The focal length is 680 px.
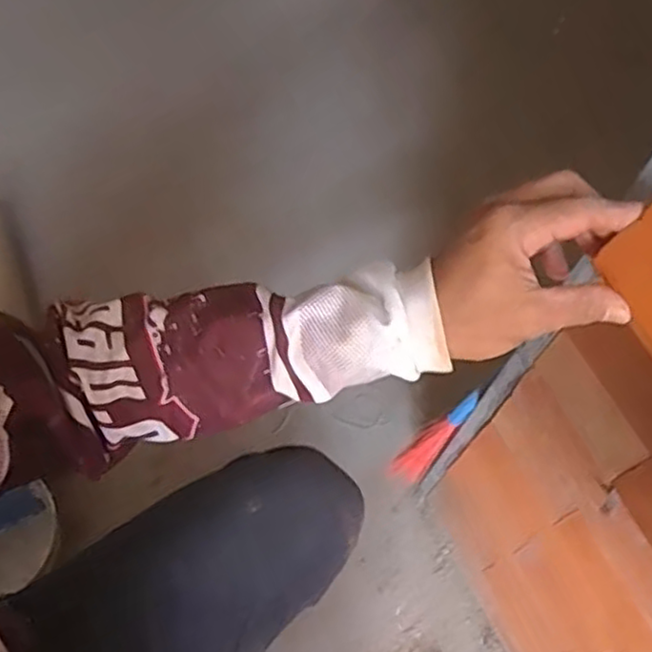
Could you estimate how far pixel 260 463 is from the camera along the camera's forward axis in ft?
2.248

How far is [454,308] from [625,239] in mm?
100

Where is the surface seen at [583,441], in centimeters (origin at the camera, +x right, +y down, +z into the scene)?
(20.6, 9.3, 54.8)

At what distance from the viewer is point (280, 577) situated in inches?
24.44

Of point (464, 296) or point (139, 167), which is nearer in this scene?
point (464, 296)

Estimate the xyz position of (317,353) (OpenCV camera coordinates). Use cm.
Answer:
(-0.5, 1.5, 39.0)

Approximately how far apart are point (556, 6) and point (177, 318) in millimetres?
1091

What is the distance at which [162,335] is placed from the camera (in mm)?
404

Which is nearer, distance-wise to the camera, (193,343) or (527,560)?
(193,343)

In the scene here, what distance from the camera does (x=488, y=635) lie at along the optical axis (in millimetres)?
876

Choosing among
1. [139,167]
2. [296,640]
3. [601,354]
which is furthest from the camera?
[139,167]

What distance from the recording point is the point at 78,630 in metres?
0.559

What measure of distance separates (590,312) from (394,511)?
2.080ft

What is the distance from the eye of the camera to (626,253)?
371 millimetres

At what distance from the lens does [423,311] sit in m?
0.374

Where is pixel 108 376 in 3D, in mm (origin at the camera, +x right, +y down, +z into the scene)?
(-126, 30, 398)

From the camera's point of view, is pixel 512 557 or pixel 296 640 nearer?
pixel 512 557

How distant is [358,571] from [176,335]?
613mm

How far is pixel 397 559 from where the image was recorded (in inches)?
36.08

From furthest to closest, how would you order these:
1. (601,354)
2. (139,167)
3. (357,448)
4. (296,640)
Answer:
(139,167) > (357,448) > (296,640) > (601,354)

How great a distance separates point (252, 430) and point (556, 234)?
0.692 metres

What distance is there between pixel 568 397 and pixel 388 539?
0.457m

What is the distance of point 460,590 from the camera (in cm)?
90.4
